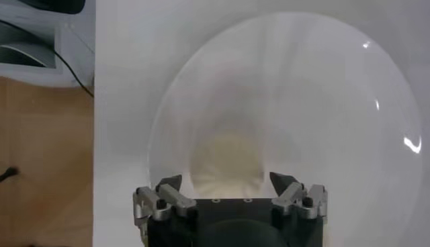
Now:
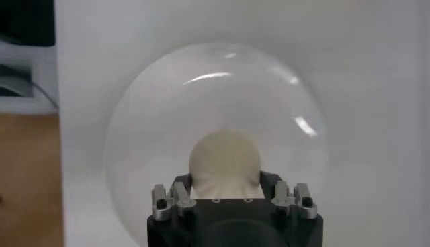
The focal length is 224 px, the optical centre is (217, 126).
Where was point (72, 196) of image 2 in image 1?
[105, 194]
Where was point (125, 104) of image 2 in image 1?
[179, 85]
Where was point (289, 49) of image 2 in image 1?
[384, 29]
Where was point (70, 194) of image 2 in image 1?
[102, 191]
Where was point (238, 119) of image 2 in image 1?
[313, 116]
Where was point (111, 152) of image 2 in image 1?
[157, 146]
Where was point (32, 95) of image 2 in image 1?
[55, 67]
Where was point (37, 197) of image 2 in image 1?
[55, 172]
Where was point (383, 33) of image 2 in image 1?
out of view
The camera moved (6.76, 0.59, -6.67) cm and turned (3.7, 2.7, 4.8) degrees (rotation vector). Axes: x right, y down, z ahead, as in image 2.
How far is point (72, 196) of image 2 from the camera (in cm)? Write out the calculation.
Match in image 1: (105, 194)
Lens distortion: small
Without the rotation = (105, 194) rotated by (-3.7, -2.7, -4.8) degrees = (96, 222)
Parallax in y = 222 - 196 = 26 px
Pixels from centre = 222 - 126 = 96 px
Depth = (focal length * move down - pixels from centre * move ahead) / parallax = (224 * 0.59 - 96 * (-6.67)) / 26 = (132.16 - (-640.32)) / 26 = 772.48 / 26 = 29.7 cm
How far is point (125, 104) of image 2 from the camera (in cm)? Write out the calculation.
Match in image 1: (179, 85)
Lens distortion: small
Without the rotation = (179, 85) rotated by (-3.7, -2.7, -4.8) degrees = (166, 103)
Parallax in x = 166 - 125 = 41 px
Pixels from centre = 166 - 217 = -51 px
Depth = (focal length * move right - pixels from centre * move ahead) / parallax = (224 * 6.76 - (-51) * (-6.67)) / 41 = (1514.24 - 340.17) / 41 = 1174.07 / 41 = 28.6 cm
